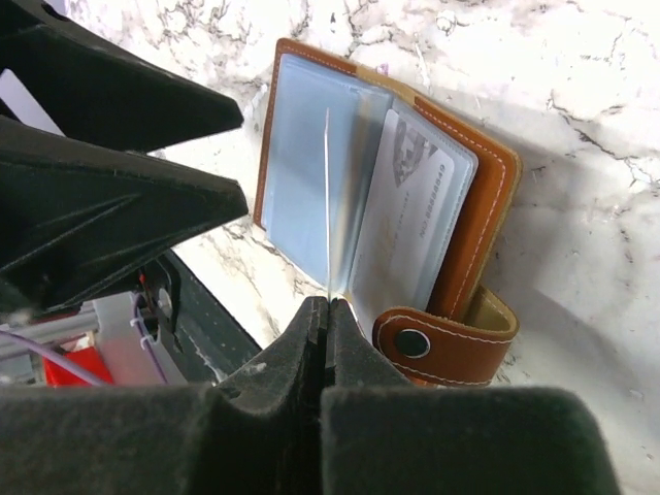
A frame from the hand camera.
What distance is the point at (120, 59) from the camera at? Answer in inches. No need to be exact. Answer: Roughly 7 inches
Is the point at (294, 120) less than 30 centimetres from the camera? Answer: Yes
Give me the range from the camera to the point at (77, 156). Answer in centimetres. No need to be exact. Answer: Roughly 14 centimetres
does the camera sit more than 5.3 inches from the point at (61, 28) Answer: Yes
